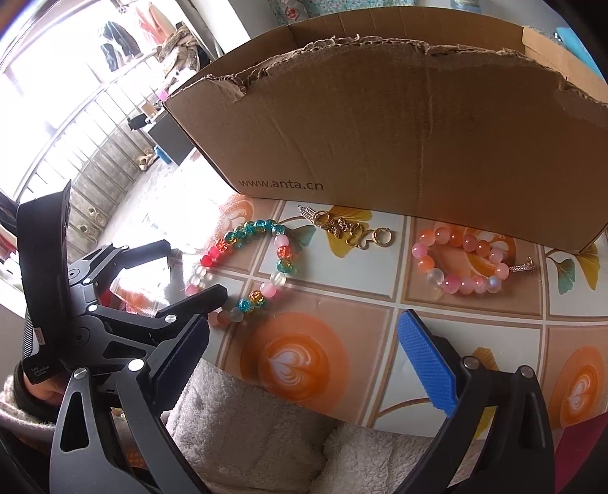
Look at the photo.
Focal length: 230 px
Estimate the real-world distance between the spot at (122, 323) and the spot at (438, 226). Use a full sentence.
Answer: Going straight from the spot at (122, 323) to the spot at (438, 226) covers 20.0 cm.
Need to know the nearer one: the spot at (122, 323) or the spot at (248, 320). Use a full sentence.
Answer: Of the spot at (122, 323) and the spot at (248, 320), the one in front from the camera's view is the spot at (122, 323).
How far away from the viewer does the spot at (234, 300) sit? Use a full sentence.
Answer: The distance between the lens and the spot at (234, 300) is 15.9 cm.
How far does the spot at (122, 121) lie from the point of view of this shot? Use a full sentence.
Answer: The spot at (122, 121) lies at roughly 157.4 cm from the camera.
Along the viewing direction, how far away is the spot at (468, 243)? Use a full sentence.
Answer: The depth at the spot at (468, 243) is 11.6 cm.
